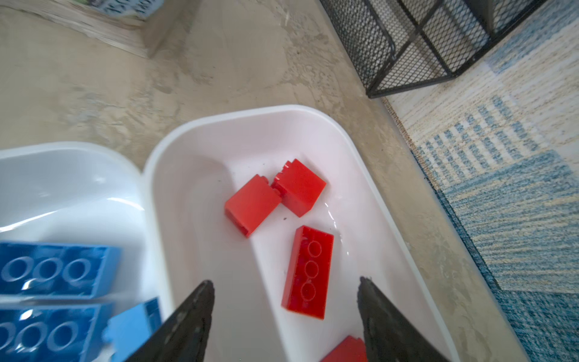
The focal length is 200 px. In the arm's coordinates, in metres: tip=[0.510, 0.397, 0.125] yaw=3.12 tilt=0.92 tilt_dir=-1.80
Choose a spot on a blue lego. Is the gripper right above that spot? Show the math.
Blue lego: at (63, 265)
Where the gripper would land: (255, 286)
Offset right in the image ≈ -0.134 m
Offset up in the image ≈ 0.014 m
Image right, in the arm's axes = (cos(yaw), sin(yaw)) = (cos(3.12), sin(3.12)) = (-1.000, 0.022)
Image up, in the arm's axes = (-sin(yaw), cos(yaw)) = (-0.022, -1.000)
Move = offset right × image right + offset up × image up = -0.134 × (-1.000, 0.022) + 0.014 × (-0.022, -1.000) = (0.134, -0.017) m
Target = tip + move = (0.510, 0.397) + (0.134, -0.017) = (0.644, 0.380) m
Length of the move = √(0.134² + (-0.017)²) = 0.135 m
Lined up (within 0.02 m)? 0.135 ≥ 0.02, so no
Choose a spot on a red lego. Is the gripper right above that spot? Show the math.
Red lego: at (308, 269)
Where the gripper would land: (255, 286)
Offset right in the image ≈ 0.042 m
Offset up in the image ≈ 0.013 m
Image right, in the arm's axes = (cos(yaw), sin(yaw)) = (cos(3.12), sin(3.12)) = (-1.000, 0.022)
Image up, in the arm's axes = (-sin(yaw), cos(yaw)) = (-0.022, -1.000)
Move = offset right × image right + offset up × image up = 0.042 × (-1.000, 0.022) + 0.013 × (-0.022, -1.000) = (-0.042, -0.012) m
Target = tip + move = (0.510, 0.397) + (-0.042, -0.012) = (0.468, 0.385) m
Length of the move = √((-0.042)² + (-0.012)²) = 0.044 m
Lined up (within 0.02 m)? 0.044 ≥ 0.02, so no
